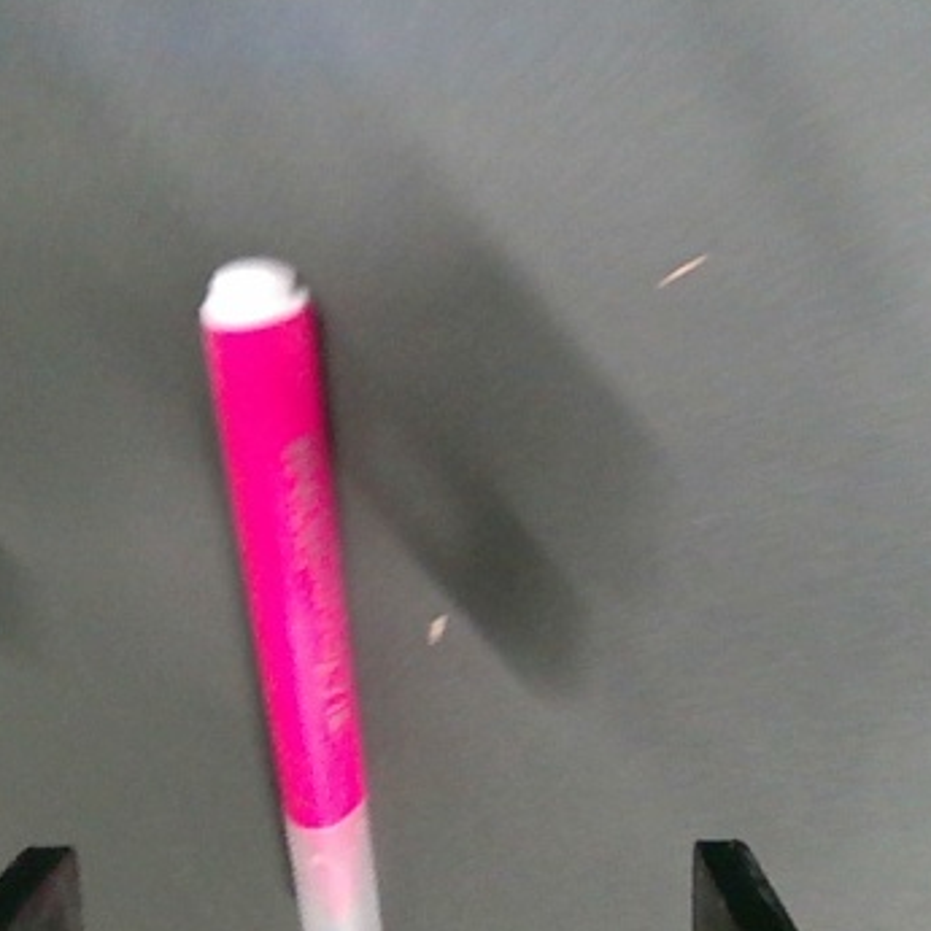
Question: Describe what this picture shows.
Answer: A bright pink marker with a white end lies on a grey surface with a couple of small pale flecks, while dark gripper tips show at the bottom corners.

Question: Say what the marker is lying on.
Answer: The marker is lying on a plain grey surface.

Question: Which way is the pink marker near x=292, y=627, left or right of the gripper jaws?
Answer: Left.

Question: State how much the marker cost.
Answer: Can't tell from the photo.

